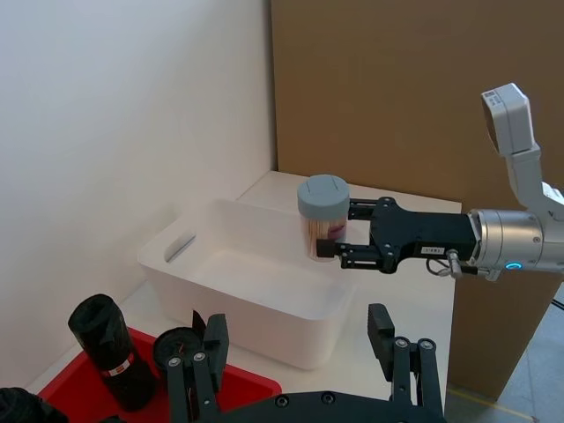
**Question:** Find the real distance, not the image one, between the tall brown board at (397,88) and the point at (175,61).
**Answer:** roughly 0.444 m

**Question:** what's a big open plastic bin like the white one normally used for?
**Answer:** storing or carrying things

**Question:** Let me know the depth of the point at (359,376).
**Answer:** roughly 0.438 m

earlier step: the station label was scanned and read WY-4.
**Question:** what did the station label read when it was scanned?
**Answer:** WY-4

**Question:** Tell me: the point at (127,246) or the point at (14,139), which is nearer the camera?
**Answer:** the point at (14,139)

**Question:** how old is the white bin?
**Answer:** there's no way to tell the bin's age from this photo.

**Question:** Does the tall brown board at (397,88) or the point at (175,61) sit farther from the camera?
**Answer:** the tall brown board at (397,88)

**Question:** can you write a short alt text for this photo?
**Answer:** a robot arm holds a small lidded container over a white bin, with a red tray of dark items nearby.

